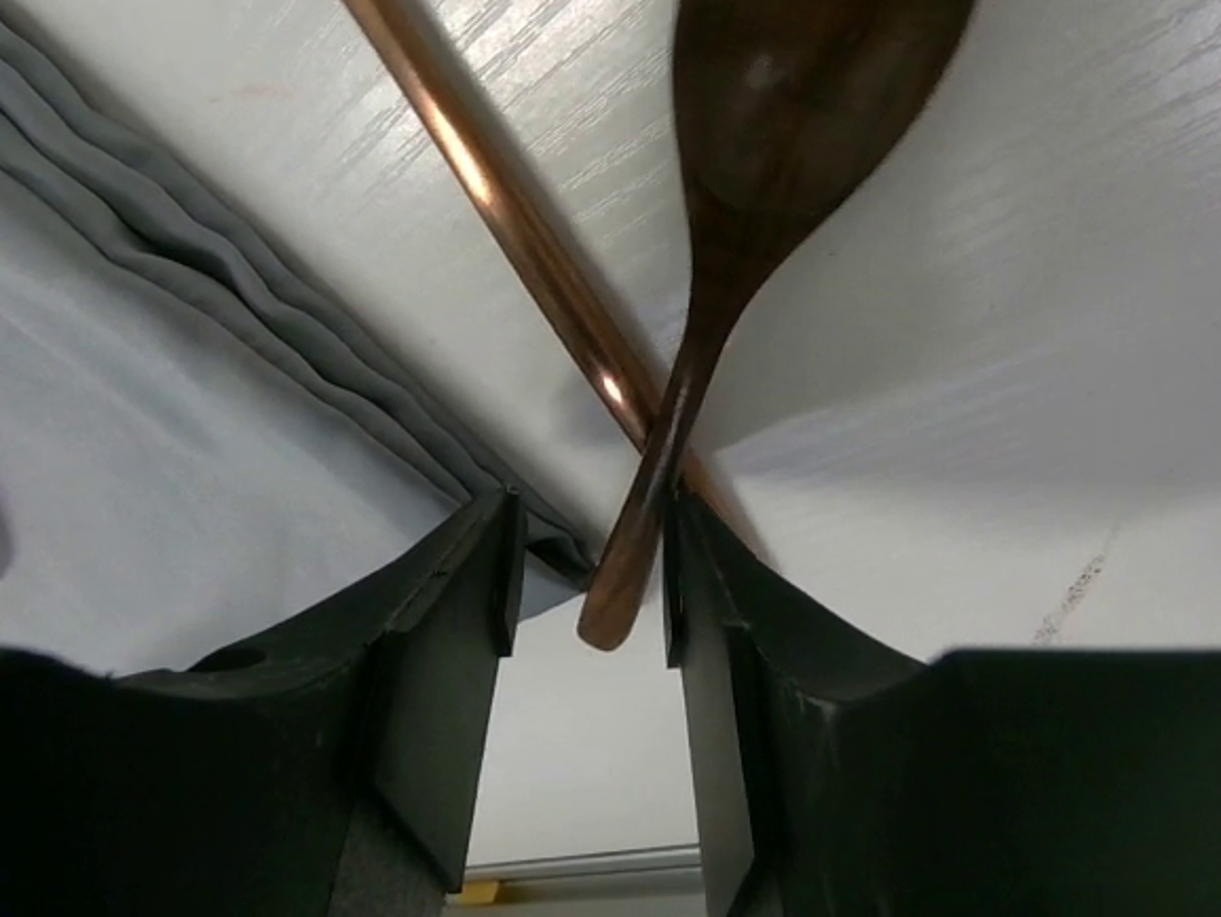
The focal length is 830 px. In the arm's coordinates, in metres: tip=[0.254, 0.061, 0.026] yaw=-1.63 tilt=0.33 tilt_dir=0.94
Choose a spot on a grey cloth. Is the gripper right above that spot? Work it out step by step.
Grey cloth: pixel (104, 294)
Going straight down, the gripper lands at: (614, 455)
Error right in the picture: about -0.080 m
Error up in the picture: about 0.038 m
Picture right, in the arm's axes = (cos(yaw), sin(yaw)) = (cos(-1.63), sin(-1.63)) = (-0.059, -0.998)
Picture up, in the arm's axes = (-sin(yaw), cos(yaw)) = (0.998, -0.059)
Move = error right * picture right + error up * picture up = -0.080 * (-0.059, -0.998) + 0.038 * (0.998, -0.059) = (0.043, 0.078) m
New position = tip + move = (0.254, 0.061) + (0.043, 0.078) = (0.297, 0.139) m
Length of the move = sqrt(0.043^2 + 0.078^2) = 0.089 m
Lined up (within 0.02 m)? 0.089 >= 0.02, so no
